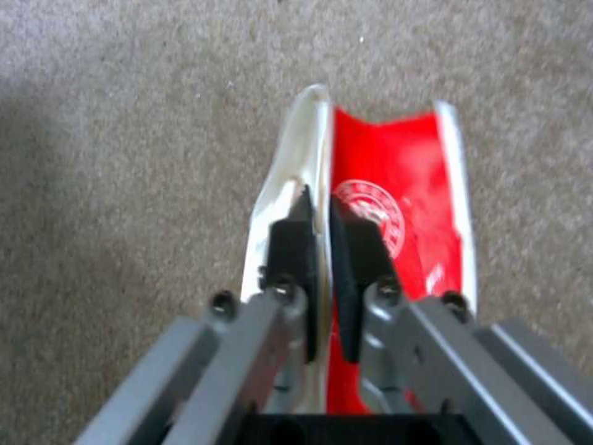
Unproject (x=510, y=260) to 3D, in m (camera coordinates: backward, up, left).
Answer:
(-0.143, -0.014, -0.103)

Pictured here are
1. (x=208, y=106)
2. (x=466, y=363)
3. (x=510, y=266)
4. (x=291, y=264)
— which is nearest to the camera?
(x=466, y=363)

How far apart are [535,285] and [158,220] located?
0.192 meters

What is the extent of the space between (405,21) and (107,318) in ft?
0.703

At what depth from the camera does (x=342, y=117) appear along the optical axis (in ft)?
0.517

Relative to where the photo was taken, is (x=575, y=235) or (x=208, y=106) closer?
(x=575, y=235)

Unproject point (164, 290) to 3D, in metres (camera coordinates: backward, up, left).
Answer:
(-0.153, -0.026, 0.068)

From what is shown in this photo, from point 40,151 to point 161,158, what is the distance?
8.2cm

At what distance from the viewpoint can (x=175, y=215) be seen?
16.6cm

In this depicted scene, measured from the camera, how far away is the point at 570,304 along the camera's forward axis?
136 millimetres

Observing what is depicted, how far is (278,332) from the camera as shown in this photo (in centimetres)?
8.2

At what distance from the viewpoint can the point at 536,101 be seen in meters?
0.166

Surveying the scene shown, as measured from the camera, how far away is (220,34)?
20.2cm

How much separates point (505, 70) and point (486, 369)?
6.52 inches

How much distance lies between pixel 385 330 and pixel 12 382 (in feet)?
0.585

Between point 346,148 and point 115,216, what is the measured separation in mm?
132

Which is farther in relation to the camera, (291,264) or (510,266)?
(510,266)

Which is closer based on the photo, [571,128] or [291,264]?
[291,264]

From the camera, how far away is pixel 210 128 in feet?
0.593

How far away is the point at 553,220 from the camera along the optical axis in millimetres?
147

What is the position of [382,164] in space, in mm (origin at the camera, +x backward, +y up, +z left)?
(-156, 23, -44)

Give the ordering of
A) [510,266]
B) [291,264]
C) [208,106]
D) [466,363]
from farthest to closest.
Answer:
[208,106] > [510,266] > [291,264] > [466,363]

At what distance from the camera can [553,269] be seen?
0.461 feet
